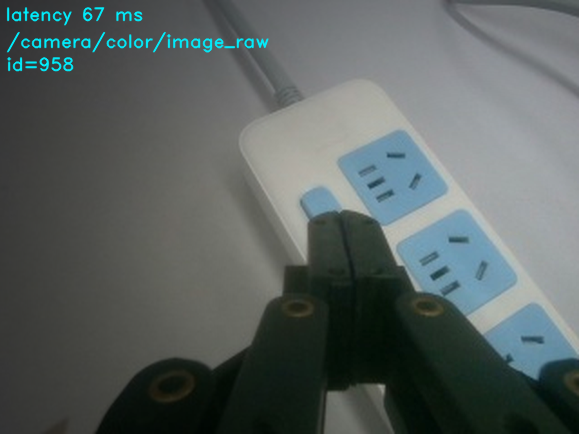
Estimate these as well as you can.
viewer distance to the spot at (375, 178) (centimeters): 15.6
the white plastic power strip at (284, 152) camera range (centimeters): 16.1
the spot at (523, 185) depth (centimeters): 19.1
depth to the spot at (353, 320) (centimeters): 7.9
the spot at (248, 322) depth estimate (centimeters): 16.3
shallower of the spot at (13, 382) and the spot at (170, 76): spot at (13, 382)
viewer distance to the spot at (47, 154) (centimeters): 19.3
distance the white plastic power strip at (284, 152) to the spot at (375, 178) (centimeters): 3.8
